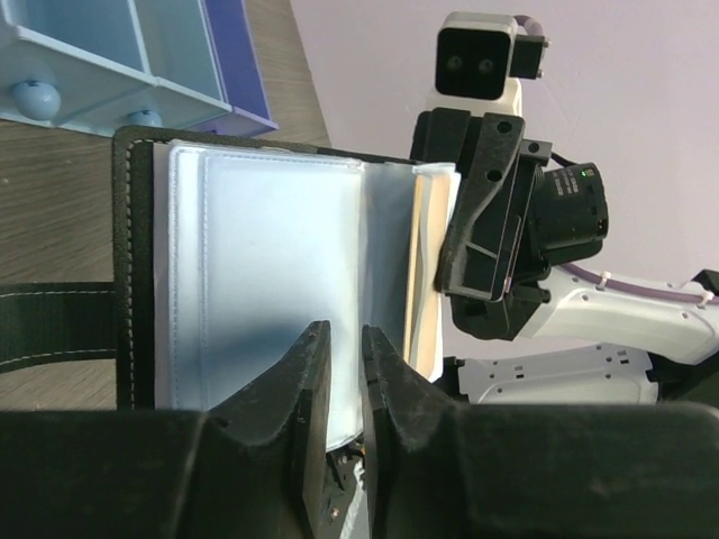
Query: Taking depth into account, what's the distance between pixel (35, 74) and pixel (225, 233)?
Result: 153 mm
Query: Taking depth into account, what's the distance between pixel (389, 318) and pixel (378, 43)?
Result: 669 mm
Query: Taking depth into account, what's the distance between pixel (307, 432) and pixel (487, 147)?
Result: 207 mm
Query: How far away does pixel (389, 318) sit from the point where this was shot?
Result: 180 mm
